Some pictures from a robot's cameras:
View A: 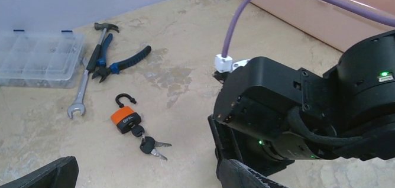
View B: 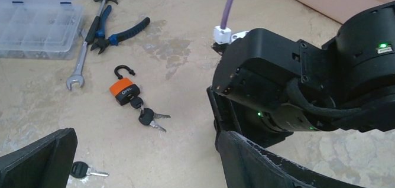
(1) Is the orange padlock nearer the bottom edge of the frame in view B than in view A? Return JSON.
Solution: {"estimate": "no"}
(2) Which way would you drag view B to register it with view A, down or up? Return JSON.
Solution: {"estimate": "down"}
